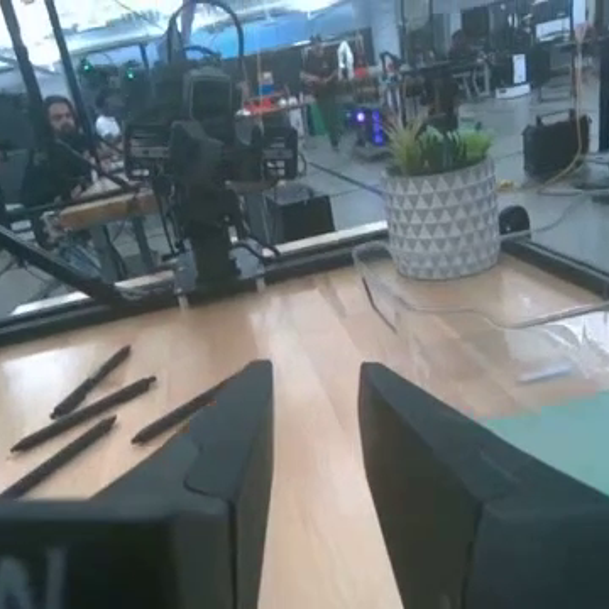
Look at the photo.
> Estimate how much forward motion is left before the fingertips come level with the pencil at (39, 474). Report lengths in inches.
Approximately 10.6in.
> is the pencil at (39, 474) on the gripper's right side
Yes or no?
No.
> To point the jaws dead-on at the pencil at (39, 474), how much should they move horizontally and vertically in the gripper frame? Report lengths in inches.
Left by 7.9in, down by 9.0in.
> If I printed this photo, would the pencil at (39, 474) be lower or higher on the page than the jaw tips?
Lower.
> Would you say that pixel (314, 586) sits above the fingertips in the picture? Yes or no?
No.
